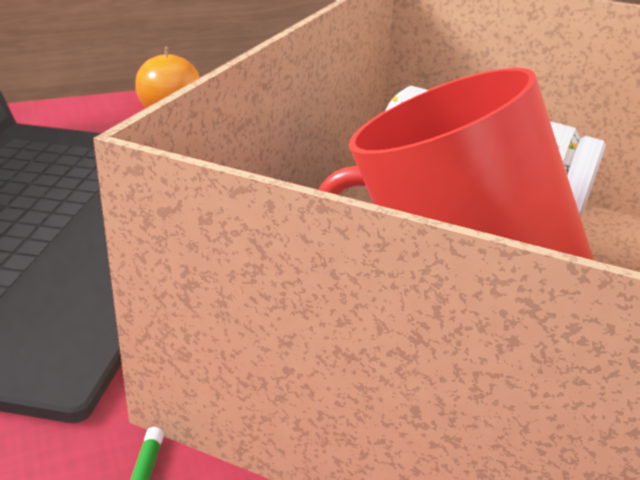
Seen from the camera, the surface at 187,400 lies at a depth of 15 inches.
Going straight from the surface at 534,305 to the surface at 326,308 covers 3 inches.
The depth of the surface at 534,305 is 11 inches.
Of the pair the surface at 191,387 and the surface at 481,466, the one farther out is the surface at 191,387.
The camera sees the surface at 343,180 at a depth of 15 inches.
